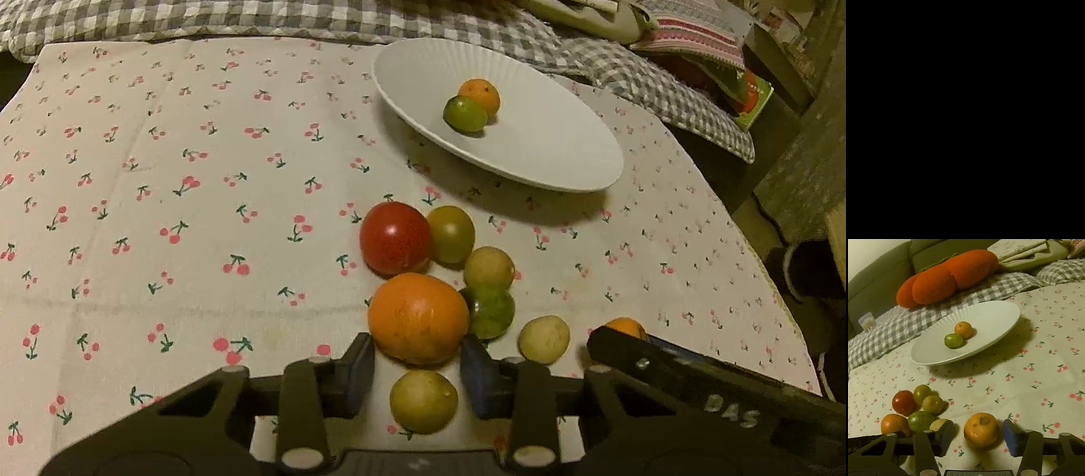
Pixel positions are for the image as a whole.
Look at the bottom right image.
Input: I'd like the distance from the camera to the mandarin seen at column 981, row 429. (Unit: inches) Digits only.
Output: 6.0
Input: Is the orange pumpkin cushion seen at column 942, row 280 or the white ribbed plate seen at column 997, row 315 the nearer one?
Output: white ribbed plate
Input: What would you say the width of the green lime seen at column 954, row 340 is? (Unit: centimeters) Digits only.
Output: 3.8
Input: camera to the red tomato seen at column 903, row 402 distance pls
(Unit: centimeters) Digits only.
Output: 22.8
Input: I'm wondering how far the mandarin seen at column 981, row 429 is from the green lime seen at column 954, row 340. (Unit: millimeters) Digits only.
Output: 203
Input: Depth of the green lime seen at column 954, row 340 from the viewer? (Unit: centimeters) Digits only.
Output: 30.8
